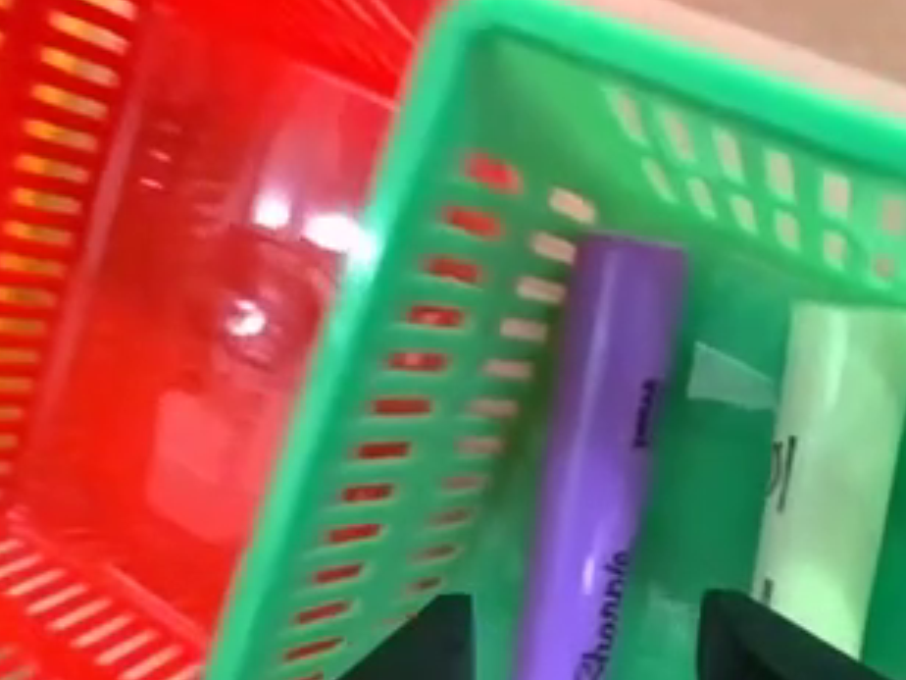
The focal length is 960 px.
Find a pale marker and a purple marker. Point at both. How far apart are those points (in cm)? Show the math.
Pale marker: pixel (819, 566), depth ≈ 14.0 cm
Purple marker: pixel (583, 566), depth ≈ 15.4 cm
Offset in the image plane ≈ 3.3 cm
Depth offset = 15.4 - 14.0 = 1.4 cm
Distance = √(offset in the image plane² + depth offset²) = √(3.3² + 1.4²) = 3.6 cm
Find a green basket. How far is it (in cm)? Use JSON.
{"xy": [842, 378], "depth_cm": 13.6}
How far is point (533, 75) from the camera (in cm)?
11.5
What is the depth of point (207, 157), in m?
0.195
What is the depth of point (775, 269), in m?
0.149
